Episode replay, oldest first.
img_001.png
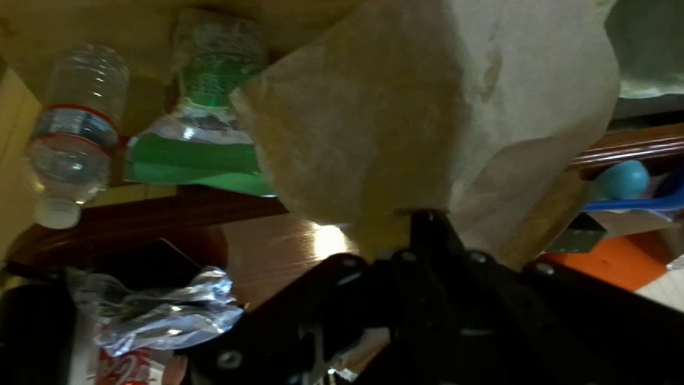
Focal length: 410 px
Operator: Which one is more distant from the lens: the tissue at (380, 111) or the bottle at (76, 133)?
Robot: bottle
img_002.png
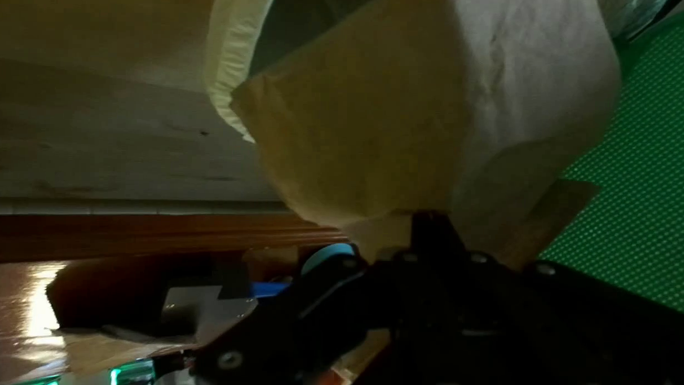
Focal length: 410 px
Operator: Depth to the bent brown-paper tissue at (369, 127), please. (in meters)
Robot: 0.149
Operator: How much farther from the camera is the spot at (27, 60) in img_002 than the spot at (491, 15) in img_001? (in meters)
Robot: 0.222
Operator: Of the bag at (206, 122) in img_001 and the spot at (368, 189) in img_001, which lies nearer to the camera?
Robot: spot at (368, 189) in img_001
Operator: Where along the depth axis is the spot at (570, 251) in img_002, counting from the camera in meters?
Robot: 0.242
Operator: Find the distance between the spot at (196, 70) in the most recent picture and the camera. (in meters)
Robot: 0.428
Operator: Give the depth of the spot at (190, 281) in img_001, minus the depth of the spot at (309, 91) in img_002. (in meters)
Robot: 0.358
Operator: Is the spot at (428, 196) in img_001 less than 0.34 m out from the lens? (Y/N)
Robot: Y
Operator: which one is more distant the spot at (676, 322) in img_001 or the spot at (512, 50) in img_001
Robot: spot at (512, 50) in img_001
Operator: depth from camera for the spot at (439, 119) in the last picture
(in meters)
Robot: 0.147
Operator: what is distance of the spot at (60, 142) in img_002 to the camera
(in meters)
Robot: 0.435
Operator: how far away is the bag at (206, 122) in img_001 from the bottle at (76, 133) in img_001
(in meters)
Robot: 0.126
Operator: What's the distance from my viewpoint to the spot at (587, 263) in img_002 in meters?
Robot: 0.235
